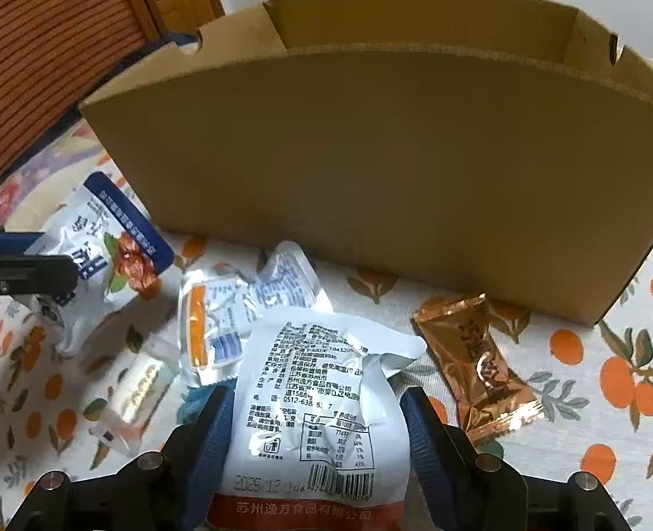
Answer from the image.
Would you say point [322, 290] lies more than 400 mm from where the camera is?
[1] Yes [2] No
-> [2] No
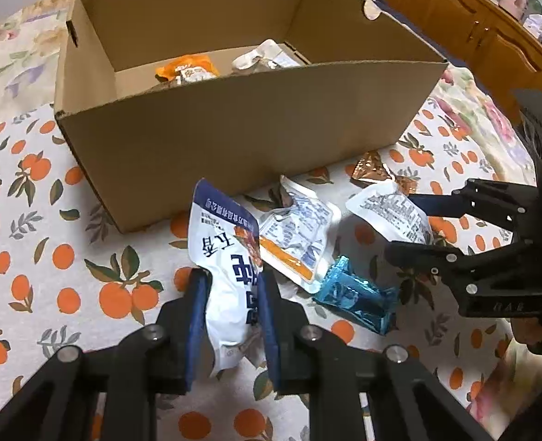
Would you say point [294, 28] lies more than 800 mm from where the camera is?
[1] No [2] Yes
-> [1] No
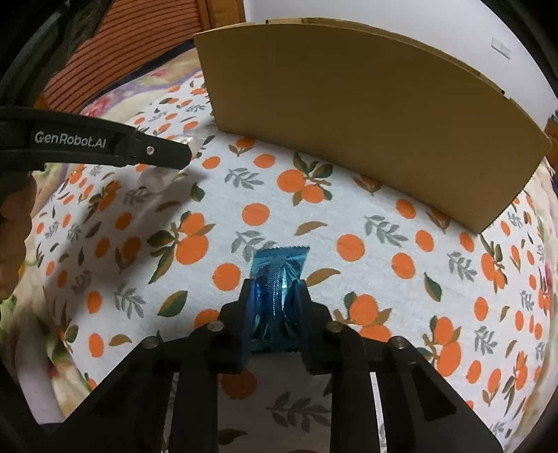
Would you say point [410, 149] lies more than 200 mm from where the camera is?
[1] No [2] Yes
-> [1] No
